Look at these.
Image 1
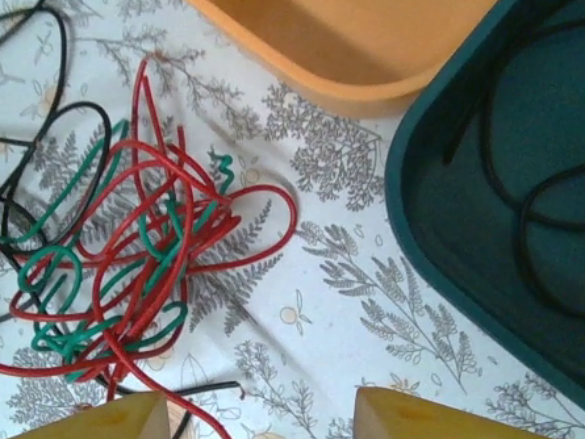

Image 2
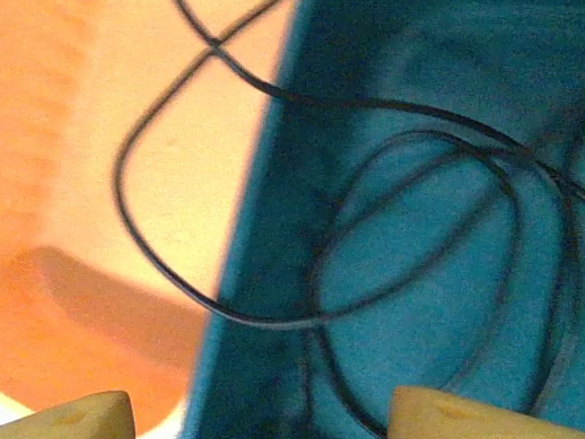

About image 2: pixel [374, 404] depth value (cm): 20.6
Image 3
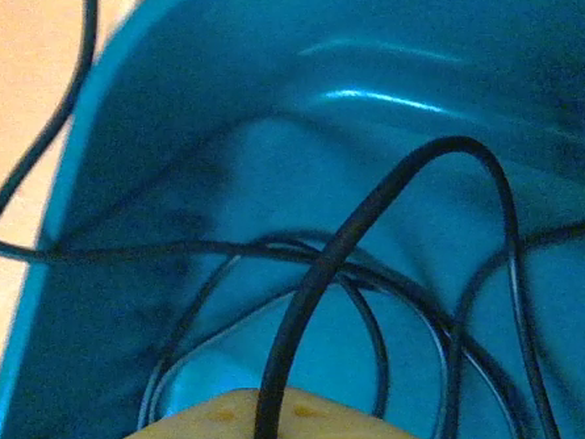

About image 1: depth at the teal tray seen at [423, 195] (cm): 25.0
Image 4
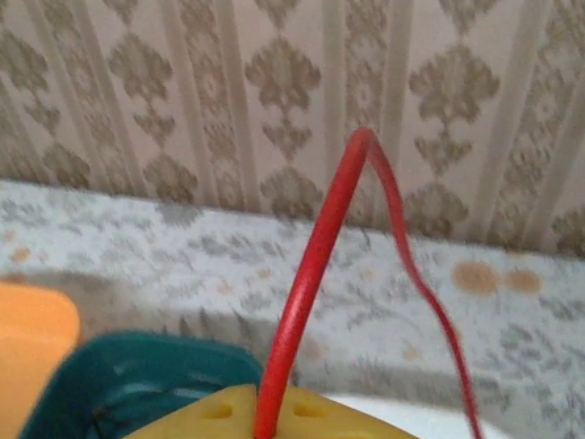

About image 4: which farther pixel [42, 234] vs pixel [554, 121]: pixel [42, 234]
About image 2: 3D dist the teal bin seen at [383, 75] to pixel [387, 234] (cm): 6.4
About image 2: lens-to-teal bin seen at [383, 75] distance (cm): 21.0
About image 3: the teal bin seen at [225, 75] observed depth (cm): 12.9
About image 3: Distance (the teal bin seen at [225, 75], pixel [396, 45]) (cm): 4.2
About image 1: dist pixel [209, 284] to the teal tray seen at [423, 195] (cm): 11.5
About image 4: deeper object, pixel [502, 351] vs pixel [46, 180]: pixel [46, 180]
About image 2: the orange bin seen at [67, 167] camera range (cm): 27.4
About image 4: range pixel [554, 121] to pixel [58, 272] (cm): 47.6
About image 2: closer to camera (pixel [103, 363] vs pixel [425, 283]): pixel [425, 283]
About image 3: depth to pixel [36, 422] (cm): 12.7
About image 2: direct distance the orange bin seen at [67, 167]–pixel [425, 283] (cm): 19.6
